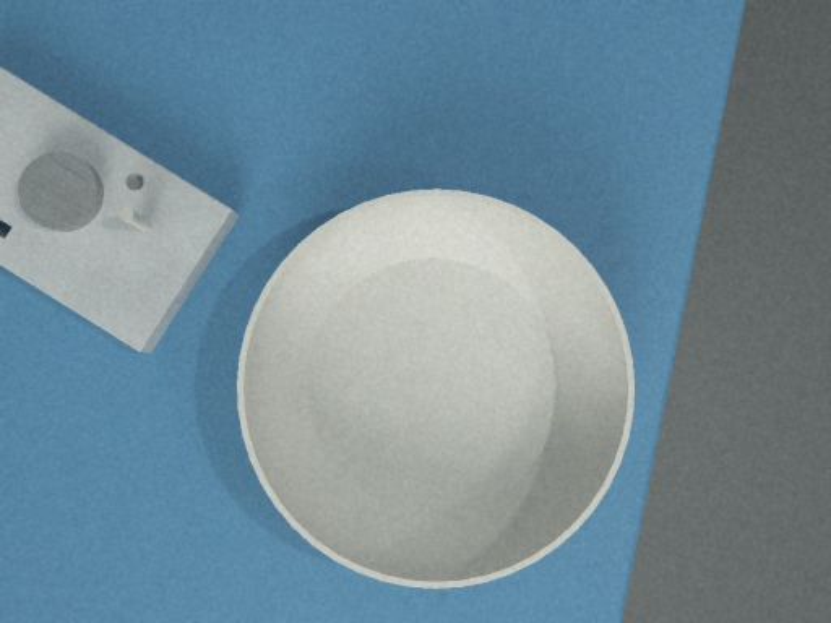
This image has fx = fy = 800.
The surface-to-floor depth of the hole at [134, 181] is 5 mm.
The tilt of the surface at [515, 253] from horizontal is 48 degrees.
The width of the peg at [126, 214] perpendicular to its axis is 5 mm.
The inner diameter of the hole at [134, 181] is 7 mm.
